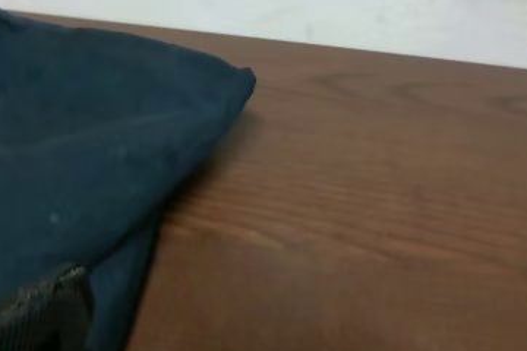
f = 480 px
Q: how far in front of the tool tip is the dark cloth at (30, 130), along the approach
Use m. Roughly is fine. Answer in JSON.
A: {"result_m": 0.19}
Q: How far do I shift left or right to line up with the dark cloth at (30, 130) in m? Roughly is fine. Answer in JSON. Use signs: + is right.
A: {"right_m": -0.18}
